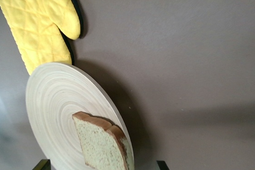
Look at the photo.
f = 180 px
What's the range from the camera to the bread at 104,149, in cm?

30.4

Please say if the plate at 60,108 is on the left or right of the tool.

left

How far to the side of the end effector does the bread at 104,149 lie, in cm?

0.9 to the left

